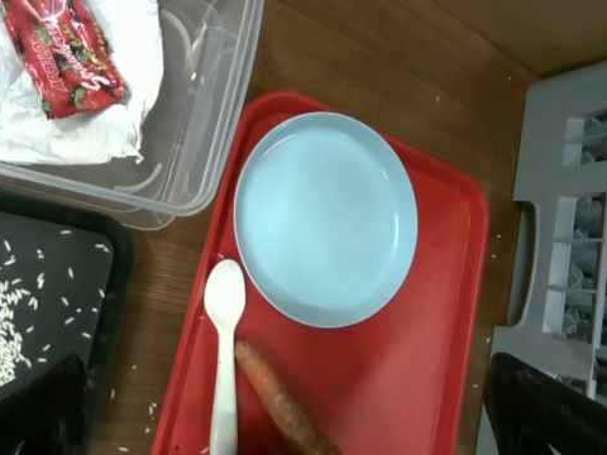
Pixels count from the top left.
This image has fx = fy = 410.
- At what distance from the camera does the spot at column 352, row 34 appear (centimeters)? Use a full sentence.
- In camera coordinates, the spot at column 352, row 34 has a depth of 40.5 centimeters.
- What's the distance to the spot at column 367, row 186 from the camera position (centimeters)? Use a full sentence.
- From the viewpoint of this photo, the spot at column 367, row 186 is 39.6 centimeters away.
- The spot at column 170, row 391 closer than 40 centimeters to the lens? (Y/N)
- Y
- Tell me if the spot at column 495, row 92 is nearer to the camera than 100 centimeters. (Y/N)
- Y
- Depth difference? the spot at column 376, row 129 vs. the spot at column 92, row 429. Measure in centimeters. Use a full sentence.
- In this image, the spot at column 376, row 129 is behind the spot at column 92, row 429 by roughly 13.4 centimeters.
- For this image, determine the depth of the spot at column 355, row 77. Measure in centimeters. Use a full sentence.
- The scene depth at the spot at column 355, row 77 is 40.4 centimeters.
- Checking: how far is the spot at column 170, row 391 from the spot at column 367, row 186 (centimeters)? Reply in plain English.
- Straight-line distance, the spot at column 170, row 391 to the spot at column 367, row 186: 24.6 centimeters.
